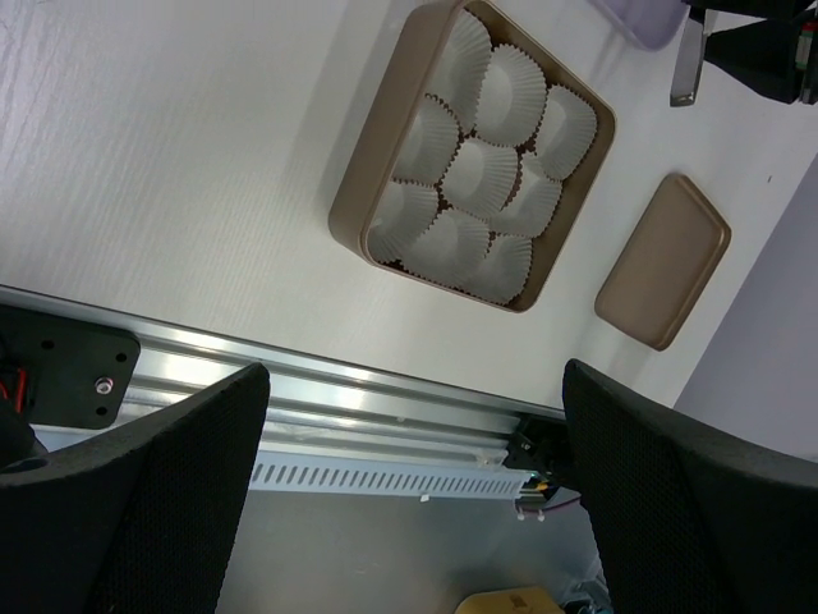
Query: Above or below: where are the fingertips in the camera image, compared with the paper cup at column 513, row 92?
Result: below
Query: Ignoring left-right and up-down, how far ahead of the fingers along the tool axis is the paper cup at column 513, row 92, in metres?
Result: 0.301
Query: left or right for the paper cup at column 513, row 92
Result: right
